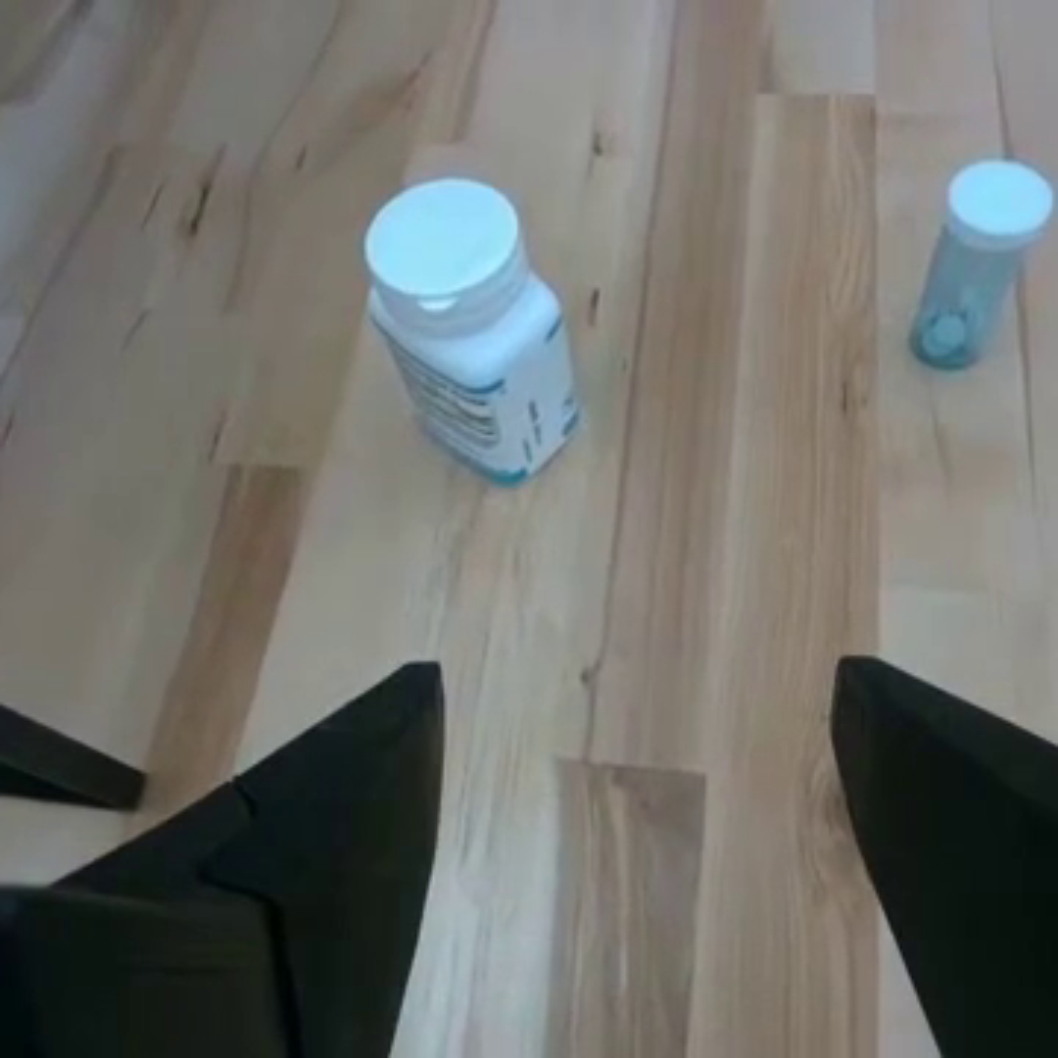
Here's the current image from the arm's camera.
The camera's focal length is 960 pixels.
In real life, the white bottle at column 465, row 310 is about 8.9 centimeters long.
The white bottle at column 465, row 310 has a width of 4.5 centimeters.
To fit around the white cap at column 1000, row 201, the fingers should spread 2.5 centimeters.
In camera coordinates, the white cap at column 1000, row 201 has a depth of 24.7 centimeters.
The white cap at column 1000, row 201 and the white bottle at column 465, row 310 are 14.3 centimeters apart.
